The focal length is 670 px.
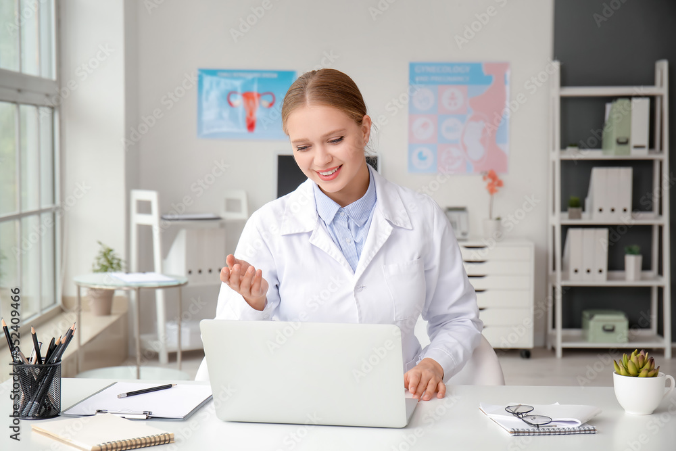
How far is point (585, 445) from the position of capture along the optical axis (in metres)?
1.09

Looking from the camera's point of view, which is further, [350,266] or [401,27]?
[401,27]

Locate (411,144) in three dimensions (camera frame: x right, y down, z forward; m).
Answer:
(0.49, -0.54, 4.49)

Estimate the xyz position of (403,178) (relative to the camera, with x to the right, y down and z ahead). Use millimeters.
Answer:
(438, -318, 4520)

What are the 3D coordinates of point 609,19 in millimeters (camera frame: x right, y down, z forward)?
(1782, -1354, 4422)

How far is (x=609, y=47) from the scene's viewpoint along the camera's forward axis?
443cm

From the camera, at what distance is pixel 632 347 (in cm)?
430

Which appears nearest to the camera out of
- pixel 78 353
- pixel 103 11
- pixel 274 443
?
pixel 274 443

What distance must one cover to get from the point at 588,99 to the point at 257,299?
3.65m

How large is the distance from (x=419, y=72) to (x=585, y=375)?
7.07ft

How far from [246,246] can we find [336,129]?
0.36 meters

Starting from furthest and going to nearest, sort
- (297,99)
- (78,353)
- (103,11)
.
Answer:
(103,11) → (78,353) → (297,99)

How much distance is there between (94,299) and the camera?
13.0 ft

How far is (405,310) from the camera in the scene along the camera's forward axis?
1.61 meters

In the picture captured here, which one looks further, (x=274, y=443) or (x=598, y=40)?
(x=598, y=40)

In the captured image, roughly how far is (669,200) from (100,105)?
368cm

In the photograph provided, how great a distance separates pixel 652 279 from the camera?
14.2 feet

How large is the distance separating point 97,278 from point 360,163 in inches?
79.0

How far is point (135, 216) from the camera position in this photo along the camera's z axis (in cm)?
404

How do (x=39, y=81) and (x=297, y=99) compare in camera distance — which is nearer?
(x=297, y=99)

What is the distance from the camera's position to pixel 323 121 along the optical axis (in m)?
1.52

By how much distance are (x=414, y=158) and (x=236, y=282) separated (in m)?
3.33

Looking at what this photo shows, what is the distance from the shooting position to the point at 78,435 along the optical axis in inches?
43.1
